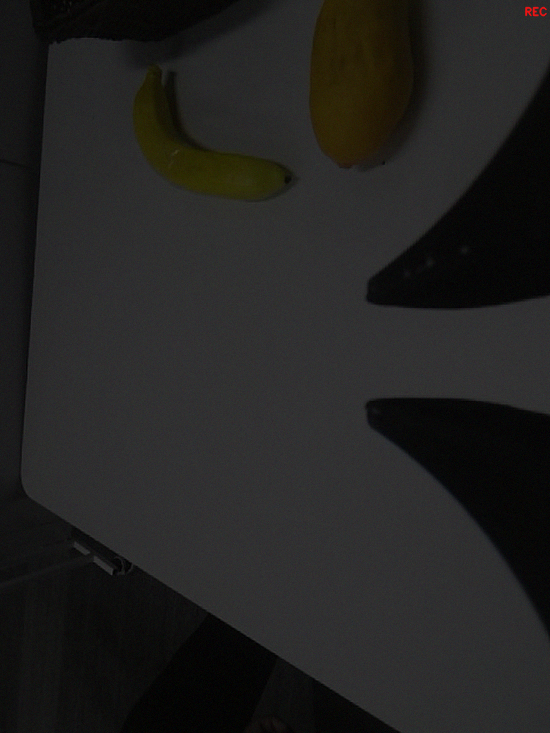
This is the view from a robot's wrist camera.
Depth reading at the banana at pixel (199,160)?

398 millimetres.

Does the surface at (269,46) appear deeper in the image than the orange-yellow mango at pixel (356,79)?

Yes.

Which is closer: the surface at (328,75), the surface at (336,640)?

The surface at (328,75).

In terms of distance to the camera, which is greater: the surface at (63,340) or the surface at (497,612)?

The surface at (63,340).

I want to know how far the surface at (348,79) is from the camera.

297 millimetres.

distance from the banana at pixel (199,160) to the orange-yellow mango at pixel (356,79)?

138 millimetres.

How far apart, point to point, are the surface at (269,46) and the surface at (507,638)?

403 millimetres.

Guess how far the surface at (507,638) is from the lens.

322 millimetres.

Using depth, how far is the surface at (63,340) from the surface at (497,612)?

440 millimetres.

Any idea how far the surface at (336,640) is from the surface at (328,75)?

354 millimetres.

